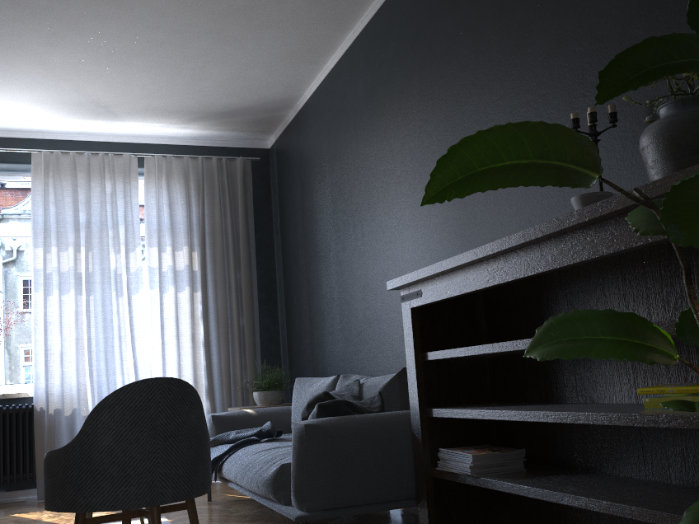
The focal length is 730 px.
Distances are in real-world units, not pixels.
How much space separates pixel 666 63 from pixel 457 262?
4.89ft

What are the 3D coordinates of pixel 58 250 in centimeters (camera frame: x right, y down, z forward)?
(-233, -9, 581)

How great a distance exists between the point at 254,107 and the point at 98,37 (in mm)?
1576

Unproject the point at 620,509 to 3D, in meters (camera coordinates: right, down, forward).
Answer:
(0.73, 0.67, 1.97)

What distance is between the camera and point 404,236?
4.13 meters

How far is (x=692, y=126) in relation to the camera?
182 cm

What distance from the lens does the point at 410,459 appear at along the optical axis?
3108 millimetres

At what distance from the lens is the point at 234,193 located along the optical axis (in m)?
6.48

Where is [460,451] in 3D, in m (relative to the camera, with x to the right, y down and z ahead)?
(0.43, 0.74, 2.84)

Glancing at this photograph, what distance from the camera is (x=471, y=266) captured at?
2624mm

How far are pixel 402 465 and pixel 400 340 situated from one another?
1.18 metres

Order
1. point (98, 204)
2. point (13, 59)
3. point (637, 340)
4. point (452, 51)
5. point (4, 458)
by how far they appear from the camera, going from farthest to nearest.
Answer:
point (98, 204)
point (4, 458)
point (13, 59)
point (452, 51)
point (637, 340)

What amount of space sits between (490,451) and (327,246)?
9.14 feet

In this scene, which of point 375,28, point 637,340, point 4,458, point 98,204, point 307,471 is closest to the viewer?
point 637,340

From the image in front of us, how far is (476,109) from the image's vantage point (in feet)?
11.2

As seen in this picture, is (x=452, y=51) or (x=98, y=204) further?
(x=98, y=204)

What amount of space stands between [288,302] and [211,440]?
6.38ft

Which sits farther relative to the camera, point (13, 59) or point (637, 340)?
point (13, 59)

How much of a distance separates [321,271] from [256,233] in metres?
1.36

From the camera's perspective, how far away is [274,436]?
171 inches

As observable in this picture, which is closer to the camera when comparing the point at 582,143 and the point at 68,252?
the point at 582,143

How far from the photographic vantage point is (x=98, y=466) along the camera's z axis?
252 cm

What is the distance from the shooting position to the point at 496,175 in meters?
1.18
